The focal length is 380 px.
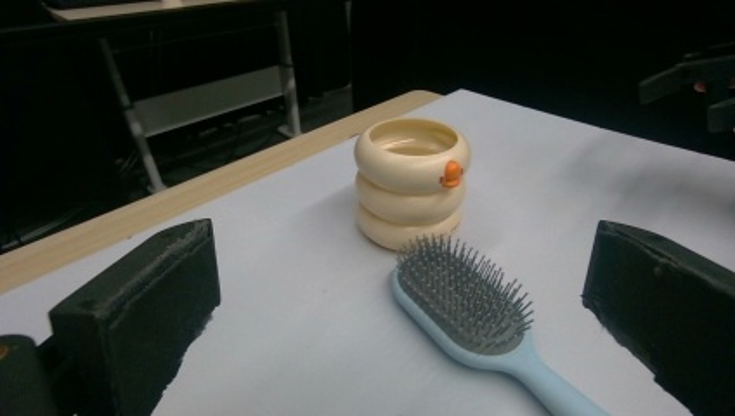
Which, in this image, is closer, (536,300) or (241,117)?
(536,300)

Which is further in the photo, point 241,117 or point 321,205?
point 241,117

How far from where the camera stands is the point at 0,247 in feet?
4.36

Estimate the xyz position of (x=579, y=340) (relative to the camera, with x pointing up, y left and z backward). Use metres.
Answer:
(-0.100, -0.160, -0.281)

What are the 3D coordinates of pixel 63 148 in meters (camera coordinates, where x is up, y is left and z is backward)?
(0.196, 0.996, -1.222)

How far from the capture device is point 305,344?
27.9 centimetres

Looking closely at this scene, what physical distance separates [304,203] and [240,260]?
0.10 meters

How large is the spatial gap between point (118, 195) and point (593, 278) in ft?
5.29

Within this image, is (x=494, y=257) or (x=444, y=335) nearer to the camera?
(x=444, y=335)

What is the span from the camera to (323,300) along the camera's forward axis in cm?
31.2

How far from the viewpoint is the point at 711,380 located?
6.3 cm

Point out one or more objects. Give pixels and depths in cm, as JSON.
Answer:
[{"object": "cup", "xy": [411, 181], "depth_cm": 30.4}, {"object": "hairbrush", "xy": [468, 312], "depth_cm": 26.8}]

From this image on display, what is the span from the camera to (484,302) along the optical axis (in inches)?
10.89

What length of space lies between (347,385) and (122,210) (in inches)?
14.14

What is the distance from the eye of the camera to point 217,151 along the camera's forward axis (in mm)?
1962

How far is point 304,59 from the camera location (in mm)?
2273

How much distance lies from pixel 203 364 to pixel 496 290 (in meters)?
0.22

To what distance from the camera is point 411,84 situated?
53.16 inches
